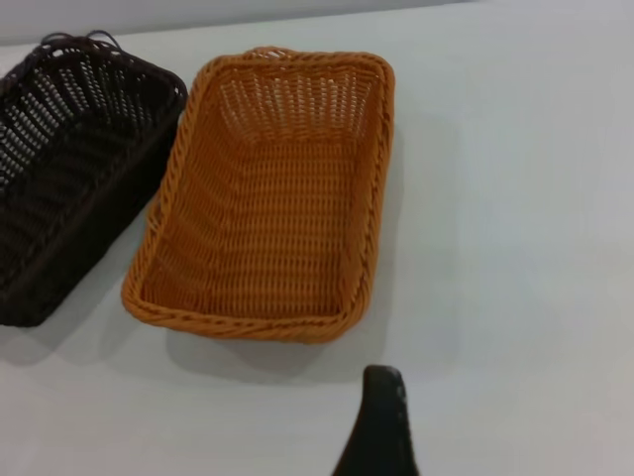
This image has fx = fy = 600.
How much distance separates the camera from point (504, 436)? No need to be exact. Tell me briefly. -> The range from the camera to point (504, 436) is 454 millimeters.
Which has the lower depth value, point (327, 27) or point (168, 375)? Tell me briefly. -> Depth-wise, of point (327, 27) and point (168, 375), the nearer is point (168, 375).
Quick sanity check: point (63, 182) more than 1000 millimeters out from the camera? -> no
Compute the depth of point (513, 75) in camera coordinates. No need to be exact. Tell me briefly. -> In camera coordinates, point (513, 75) has a depth of 638 millimeters.
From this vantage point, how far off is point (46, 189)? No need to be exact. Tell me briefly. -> In camera coordinates, point (46, 189) has a depth of 658 millimeters.
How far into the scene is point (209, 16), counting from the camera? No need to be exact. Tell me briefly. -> Point (209, 16) is at a depth of 787 millimeters.
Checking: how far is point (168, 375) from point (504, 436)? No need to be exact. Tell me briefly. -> In the real scene, point (168, 375) and point (504, 436) are separated by 280 millimeters, point to point.
